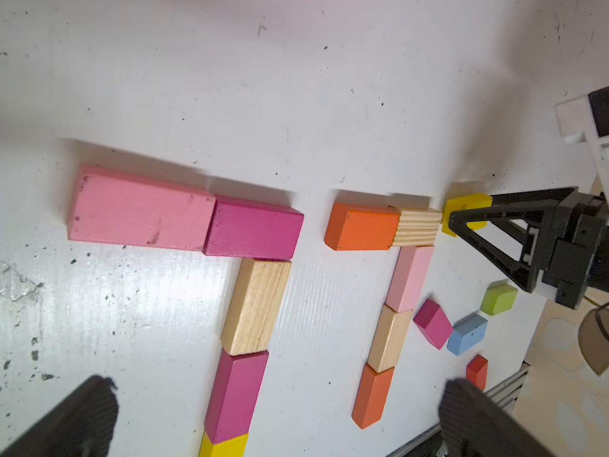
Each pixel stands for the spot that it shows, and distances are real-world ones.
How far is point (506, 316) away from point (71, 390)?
569mm

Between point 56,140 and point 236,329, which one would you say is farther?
point 236,329

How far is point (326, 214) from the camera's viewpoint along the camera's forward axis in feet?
0.79

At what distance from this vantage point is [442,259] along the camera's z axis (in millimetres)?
369

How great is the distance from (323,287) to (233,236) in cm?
10.5

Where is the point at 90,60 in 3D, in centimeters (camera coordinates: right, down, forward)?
(-8.8, -6.4, 12.9)

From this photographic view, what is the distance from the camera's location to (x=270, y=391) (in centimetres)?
27.1

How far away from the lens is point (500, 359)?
60.1 cm

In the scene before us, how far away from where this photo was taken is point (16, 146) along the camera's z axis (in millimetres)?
124

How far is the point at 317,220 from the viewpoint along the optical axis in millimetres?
239

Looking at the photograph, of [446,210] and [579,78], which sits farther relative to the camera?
[579,78]

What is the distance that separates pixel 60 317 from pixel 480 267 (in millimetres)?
430

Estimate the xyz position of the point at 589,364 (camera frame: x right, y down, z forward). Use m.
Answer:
(0.509, 0.224, 0.671)

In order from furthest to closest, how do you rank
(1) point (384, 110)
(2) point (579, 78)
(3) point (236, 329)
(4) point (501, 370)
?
1. (4) point (501, 370)
2. (2) point (579, 78)
3. (1) point (384, 110)
4. (3) point (236, 329)

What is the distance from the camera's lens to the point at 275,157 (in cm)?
20.0

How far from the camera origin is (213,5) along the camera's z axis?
150 mm

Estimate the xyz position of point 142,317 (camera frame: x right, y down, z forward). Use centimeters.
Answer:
(-8.8, 4.5, 18.3)

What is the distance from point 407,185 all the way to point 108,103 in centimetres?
22.7

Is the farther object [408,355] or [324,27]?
[408,355]

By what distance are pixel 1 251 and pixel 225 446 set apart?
0.593 feet

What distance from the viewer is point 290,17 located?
0.573ft

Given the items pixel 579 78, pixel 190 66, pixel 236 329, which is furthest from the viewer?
pixel 579 78

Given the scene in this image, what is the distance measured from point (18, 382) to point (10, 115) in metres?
0.12
